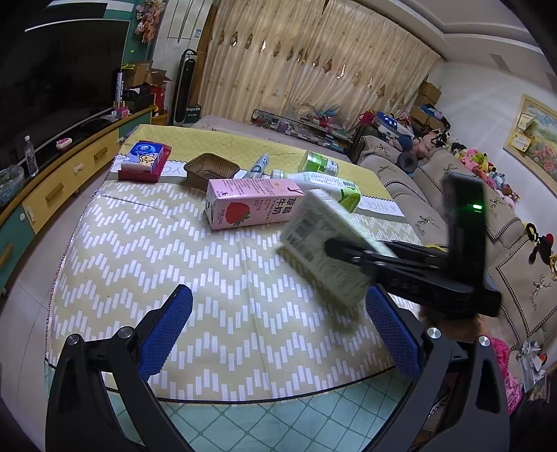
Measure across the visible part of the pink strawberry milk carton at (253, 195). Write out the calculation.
Actual span ≈ 5.9 cm
Edge pixels: (252, 178), (255, 224)
Span in pixels = √((255 - 252)² + (224 - 178)²) = 46 px
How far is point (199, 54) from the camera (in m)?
1.76
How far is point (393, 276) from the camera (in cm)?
13.5
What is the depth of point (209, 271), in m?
0.21
